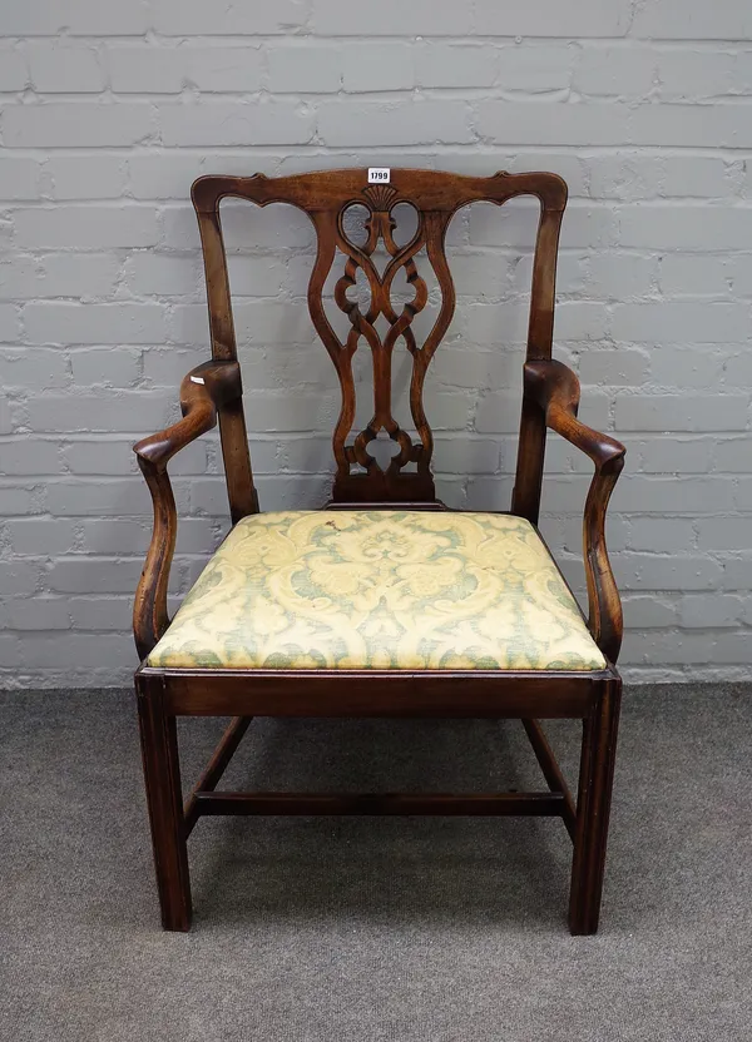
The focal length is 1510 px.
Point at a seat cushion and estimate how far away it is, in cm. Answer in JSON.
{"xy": [381, 596], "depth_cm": 199.6}
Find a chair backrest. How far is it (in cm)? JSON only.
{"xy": [380, 309], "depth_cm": 225.5}
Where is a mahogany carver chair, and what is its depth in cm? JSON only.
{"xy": [379, 551], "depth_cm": 211.9}
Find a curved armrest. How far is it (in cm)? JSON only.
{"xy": [605, 476], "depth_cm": 192.4}
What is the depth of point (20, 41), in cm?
225.0
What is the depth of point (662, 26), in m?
2.25
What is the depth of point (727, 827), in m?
2.27
